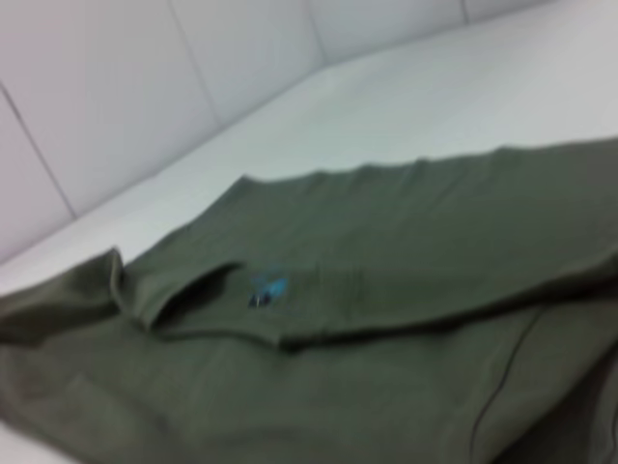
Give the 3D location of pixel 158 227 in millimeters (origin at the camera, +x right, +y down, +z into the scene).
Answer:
(-206, -8, 775)

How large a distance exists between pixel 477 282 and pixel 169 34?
0.989m

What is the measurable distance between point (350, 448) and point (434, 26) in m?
1.178

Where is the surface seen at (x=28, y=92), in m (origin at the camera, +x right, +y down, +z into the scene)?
(-0.463, -0.229, 0.957)

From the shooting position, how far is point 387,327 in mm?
357

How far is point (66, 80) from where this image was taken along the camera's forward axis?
1.006 metres

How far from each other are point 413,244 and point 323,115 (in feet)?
2.023

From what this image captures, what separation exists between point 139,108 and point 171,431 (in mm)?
885

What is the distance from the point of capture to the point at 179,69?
1.187 meters

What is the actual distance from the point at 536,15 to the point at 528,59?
30.4cm

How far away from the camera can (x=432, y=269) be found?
40.1 centimetres

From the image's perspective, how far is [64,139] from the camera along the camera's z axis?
3.285 feet

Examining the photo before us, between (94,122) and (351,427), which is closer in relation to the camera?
(351,427)

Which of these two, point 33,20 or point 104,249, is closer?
point 104,249

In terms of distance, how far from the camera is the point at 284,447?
0.960 ft

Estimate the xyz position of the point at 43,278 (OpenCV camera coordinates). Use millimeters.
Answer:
(-345, 58, 752)

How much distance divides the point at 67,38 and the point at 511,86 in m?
0.737

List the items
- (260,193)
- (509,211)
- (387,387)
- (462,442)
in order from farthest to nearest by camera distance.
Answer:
(260,193) → (509,211) → (387,387) → (462,442)

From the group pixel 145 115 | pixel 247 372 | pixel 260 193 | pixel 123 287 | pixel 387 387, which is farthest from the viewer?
pixel 145 115

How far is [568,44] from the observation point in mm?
809

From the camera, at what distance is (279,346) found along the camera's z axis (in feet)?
1.255

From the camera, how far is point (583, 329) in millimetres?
294
